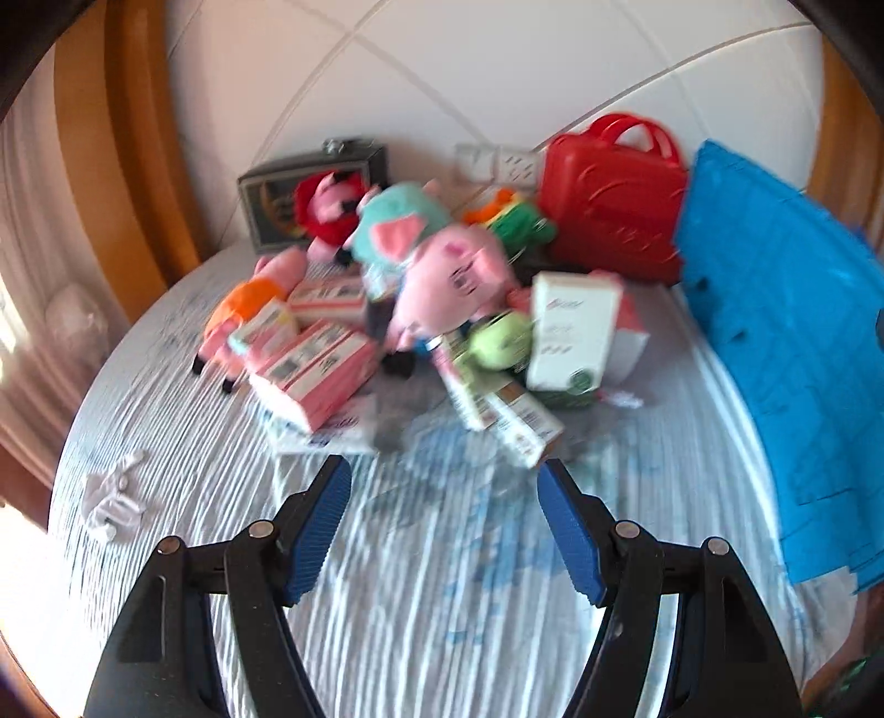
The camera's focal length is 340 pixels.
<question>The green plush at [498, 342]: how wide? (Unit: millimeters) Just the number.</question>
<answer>50</answer>
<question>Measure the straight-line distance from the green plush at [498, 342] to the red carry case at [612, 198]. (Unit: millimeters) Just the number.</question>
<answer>351</answer>
